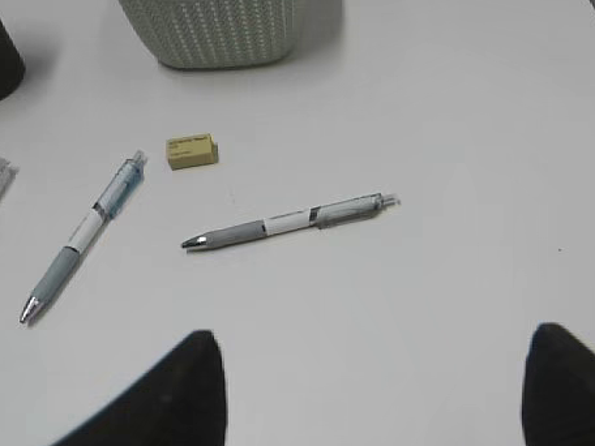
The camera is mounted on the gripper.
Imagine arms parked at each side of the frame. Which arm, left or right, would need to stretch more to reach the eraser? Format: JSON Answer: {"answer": "right"}
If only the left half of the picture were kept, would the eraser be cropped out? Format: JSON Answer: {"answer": "no"}
